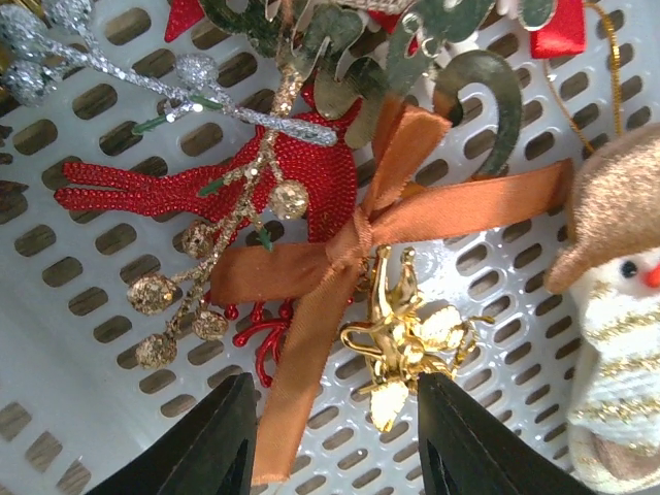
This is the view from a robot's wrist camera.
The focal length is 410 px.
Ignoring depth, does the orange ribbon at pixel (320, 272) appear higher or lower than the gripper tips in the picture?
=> higher
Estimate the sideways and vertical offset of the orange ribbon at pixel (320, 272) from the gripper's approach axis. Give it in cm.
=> left: 0.4, up: 2.5
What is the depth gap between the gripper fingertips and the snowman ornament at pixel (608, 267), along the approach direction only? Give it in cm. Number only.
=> 3.0
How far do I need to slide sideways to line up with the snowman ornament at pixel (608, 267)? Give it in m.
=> right: 0.078
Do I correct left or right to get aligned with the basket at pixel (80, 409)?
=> left
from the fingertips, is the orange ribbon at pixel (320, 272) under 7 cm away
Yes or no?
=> yes
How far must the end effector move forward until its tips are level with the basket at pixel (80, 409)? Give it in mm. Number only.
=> 7
